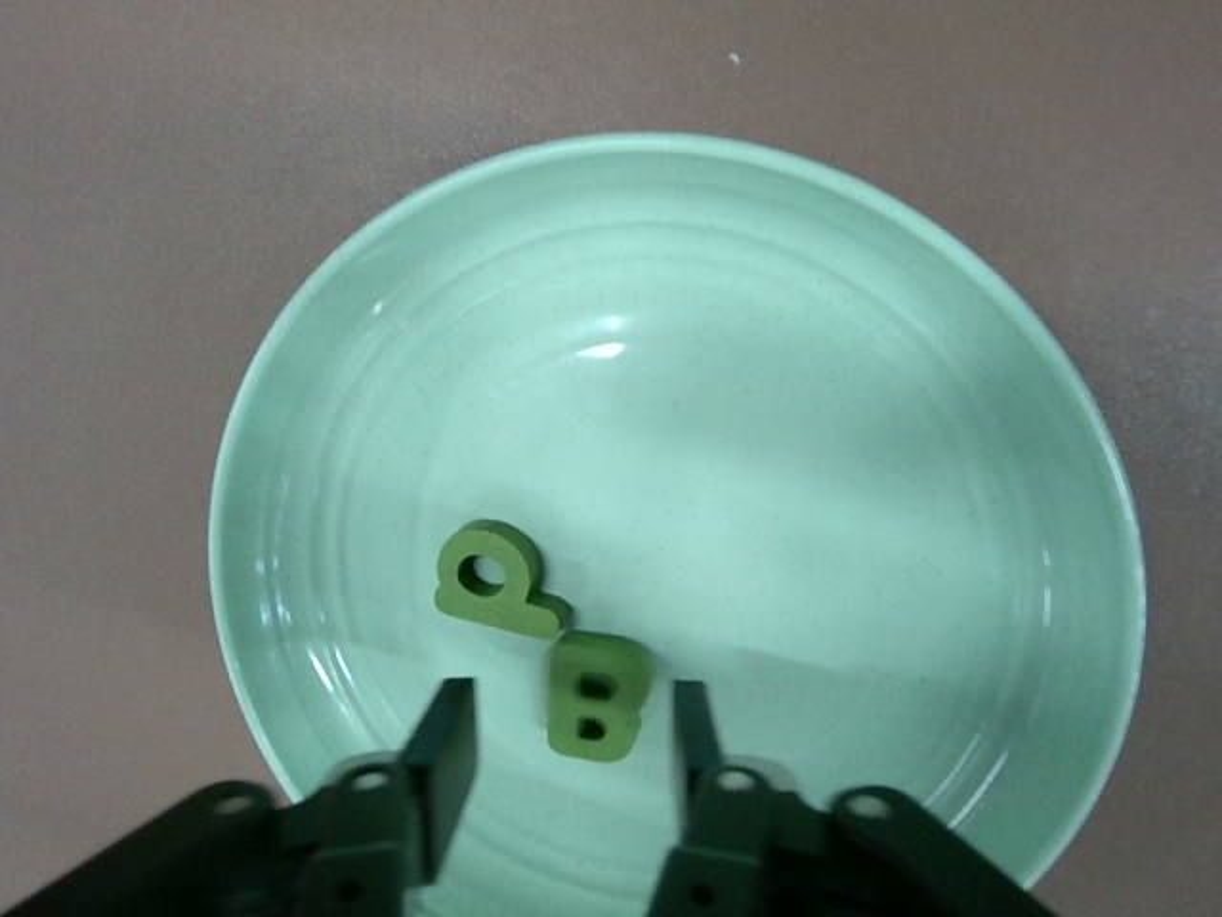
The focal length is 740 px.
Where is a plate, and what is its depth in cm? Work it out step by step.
Position in the image: (764, 383)
Opposite edges: (211, 556), (1128, 488)
Apparent size = sqrt((1128 - 211)**2 + (556 - 488)**2) = 920 px
True size ~ 19.3 cm
Depth = focal length * true size / apparent size = 740 * 19.3 / 920 = 15.5 cm
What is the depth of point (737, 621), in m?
0.176
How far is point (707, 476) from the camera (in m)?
0.169
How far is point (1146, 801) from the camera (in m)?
0.173
